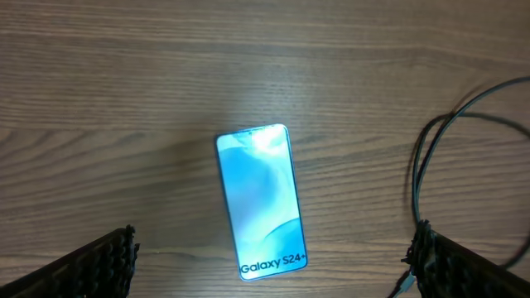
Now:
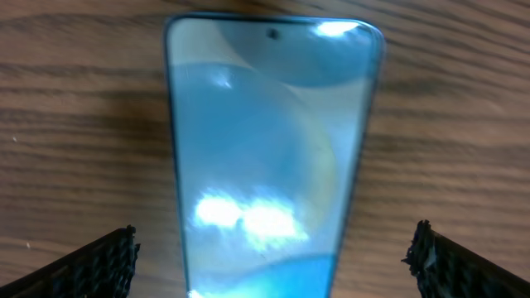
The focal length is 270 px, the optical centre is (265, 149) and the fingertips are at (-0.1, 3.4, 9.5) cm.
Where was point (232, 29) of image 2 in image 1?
[236, 135]
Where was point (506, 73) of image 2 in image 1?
[336, 128]
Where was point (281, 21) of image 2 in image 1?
[252, 129]
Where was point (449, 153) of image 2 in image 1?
[331, 162]
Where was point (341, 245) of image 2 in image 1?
[301, 215]
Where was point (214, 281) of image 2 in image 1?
[249, 251]
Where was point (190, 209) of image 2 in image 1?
[234, 217]
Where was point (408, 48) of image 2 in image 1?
[298, 128]
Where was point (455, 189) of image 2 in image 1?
[341, 176]
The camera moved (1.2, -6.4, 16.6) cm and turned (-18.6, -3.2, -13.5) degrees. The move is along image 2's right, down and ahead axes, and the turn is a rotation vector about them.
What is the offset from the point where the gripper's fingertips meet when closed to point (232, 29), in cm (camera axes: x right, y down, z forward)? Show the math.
In image 1: (236, 135)
Lens distortion: small
With the camera's turn undone = (236, 135) rotated by (18.6, 3.2, 13.5) degrees = (265, 38)
Parallax in x = 265 - 232 = 33 px
Pixels from centre = 265 - 265 = 0 px
Depth = (focal length * move right - pixels from centre * move ahead) / parallax = (270 * 1.2 - 0 * 16.6) / 33 = (324 - 0) / 33 = 324 / 33 = 9.8 cm
Right of the camera = (x - centre x) * depth / focal length = (232 - 265) * 9.8 / 270 = -1.2 cm
Down from the camera = (y - centre y) * depth / focal length = (29 - 149) * 9.8 / 270 = -4.4 cm
Offset = (right, down, depth) - fingertips = (-1.2, -4.4, 9.8) - (-0.1, 3.4, 9.5) = (-1.1, -7.8, 0.3) cm
Between the fingers? no
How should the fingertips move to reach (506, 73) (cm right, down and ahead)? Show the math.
In image 1: (336, 128)
Lens distortion: small
With the camera's turn undone = (336, 128) rotated by (18.6, 3.2, 13.5) degrees = (372, 55)
Parallax in x = 372 - 506 = -134 px
Pixels from centre = 372 - 265 = 107 px
Depth = (focal length * move right - pixels from centre * move ahead) / parallax = (270 * 1.2 - 107 * 16.6) / (-134) = (324 - 1776.2) / (-134) = -1452.2 / (-134) = 10.8 cm
Right of the camera = (x - centre x) * depth / focal length = (506 - 265) * 10.8 / 270 = 9.6 cm
Down from the camera = (y - centre y) * depth / focal length = (73 - 149) * 10.8 / 270 = -3.0 cm
Offset = (right, down, depth) - fingertips = (9.6, -3.0, 10.8) - (-0.1, 3.4, 9.5) = (9.7, -6.4, 1.3) cm
Between the fingers? no
